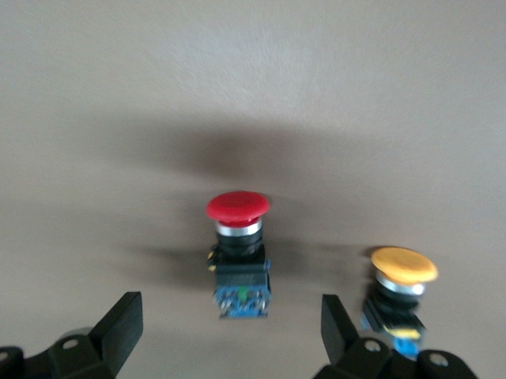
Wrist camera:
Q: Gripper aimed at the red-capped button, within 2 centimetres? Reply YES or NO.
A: NO
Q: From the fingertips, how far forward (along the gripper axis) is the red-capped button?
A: 2.7 centimetres
